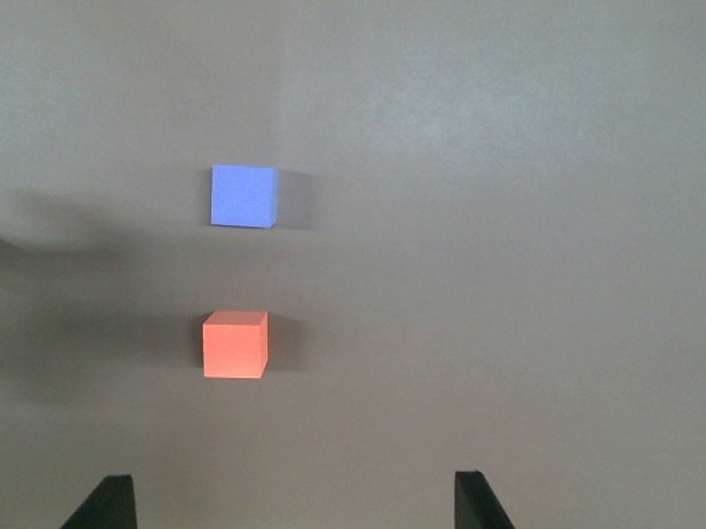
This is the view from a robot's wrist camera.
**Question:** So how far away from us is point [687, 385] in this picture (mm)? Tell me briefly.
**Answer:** From where the picture was taken, point [687, 385] is about 655mm away.

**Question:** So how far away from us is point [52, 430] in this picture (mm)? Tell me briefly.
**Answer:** From where the picture was taken, point [52, 430] is about 656mm away.

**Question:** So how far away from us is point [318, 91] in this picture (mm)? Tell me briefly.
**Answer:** From where the picture was taken, point [318, 91] is about 589mm away.

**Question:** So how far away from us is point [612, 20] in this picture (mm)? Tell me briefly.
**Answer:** From where the picture was taken, point [612, 20] is about 581mm away.

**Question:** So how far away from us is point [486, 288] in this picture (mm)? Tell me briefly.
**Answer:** From where the picture was taken, point [486, 288] is about 631mm away.

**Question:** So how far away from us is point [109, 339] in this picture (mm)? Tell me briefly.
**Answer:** From where the picture was taken, point [109, 339] is about 636mm away.

